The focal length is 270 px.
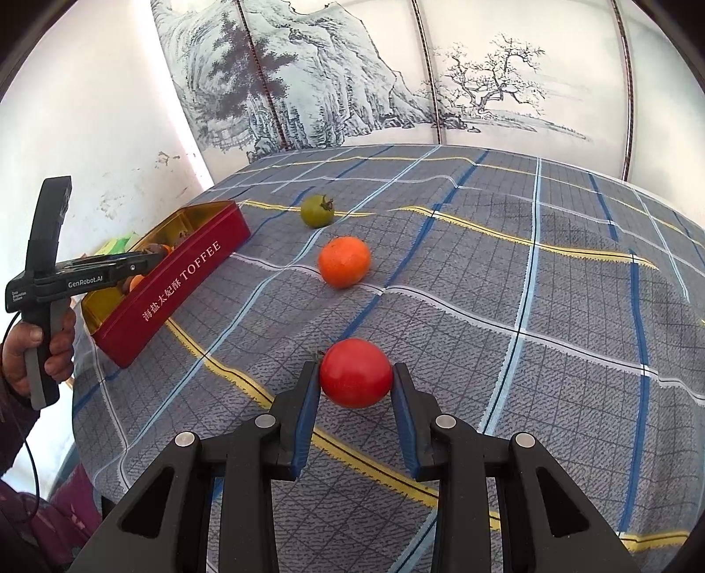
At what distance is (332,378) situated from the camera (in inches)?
4.17

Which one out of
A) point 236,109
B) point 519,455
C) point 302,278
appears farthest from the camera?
point 236,109

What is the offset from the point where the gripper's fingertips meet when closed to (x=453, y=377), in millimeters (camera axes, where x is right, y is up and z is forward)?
(55, -8, 13)

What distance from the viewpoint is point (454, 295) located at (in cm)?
18.3

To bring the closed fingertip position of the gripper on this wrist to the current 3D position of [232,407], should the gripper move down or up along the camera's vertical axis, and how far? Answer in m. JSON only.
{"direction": "down", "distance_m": 0.026}

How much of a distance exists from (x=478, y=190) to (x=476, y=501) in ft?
1.11

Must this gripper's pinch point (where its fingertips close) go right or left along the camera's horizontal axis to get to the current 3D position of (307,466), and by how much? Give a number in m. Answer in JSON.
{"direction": "left", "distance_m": 0.025}

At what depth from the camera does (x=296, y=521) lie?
0.10 meters

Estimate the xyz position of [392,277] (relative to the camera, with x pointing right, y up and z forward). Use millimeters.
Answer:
(30, 16, 210)

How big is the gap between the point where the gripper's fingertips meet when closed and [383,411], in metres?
0.03

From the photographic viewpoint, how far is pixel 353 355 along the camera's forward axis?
0.362ft

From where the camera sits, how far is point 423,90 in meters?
0.51

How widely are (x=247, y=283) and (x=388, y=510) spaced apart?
0.728 feet

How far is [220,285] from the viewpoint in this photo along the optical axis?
0.26 m

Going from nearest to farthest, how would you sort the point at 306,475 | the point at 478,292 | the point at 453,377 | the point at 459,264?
the point at 306,475
the point at 453,377
the point at 478,292
the point at 459,264

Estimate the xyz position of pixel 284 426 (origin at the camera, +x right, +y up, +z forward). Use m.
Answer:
(-0.021, -0.038, 0.073)

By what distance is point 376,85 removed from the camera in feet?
1.77

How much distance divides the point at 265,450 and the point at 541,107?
0.71 meters

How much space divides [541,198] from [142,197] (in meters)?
1.32

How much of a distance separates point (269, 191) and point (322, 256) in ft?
1.08

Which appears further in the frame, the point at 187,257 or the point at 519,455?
the point at 187,257

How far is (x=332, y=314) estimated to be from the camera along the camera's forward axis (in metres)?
0.19

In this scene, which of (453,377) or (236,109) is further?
(236,109)

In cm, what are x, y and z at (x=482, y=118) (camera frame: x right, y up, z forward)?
(30.5, 42.5, 48.4)

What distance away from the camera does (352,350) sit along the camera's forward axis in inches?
4.43

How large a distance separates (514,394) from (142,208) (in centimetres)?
131.5

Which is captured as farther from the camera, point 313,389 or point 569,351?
point 569,351
